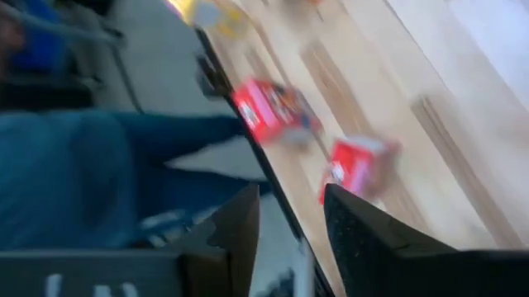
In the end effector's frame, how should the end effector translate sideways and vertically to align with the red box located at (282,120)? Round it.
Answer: Right 1cm, then down 2cm.
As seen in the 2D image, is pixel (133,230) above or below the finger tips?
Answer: Below.
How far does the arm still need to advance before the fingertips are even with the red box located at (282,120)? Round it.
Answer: Approximately 21cm.
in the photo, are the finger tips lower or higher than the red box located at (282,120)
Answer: Lower.
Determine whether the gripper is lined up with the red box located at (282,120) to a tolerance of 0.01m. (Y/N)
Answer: N
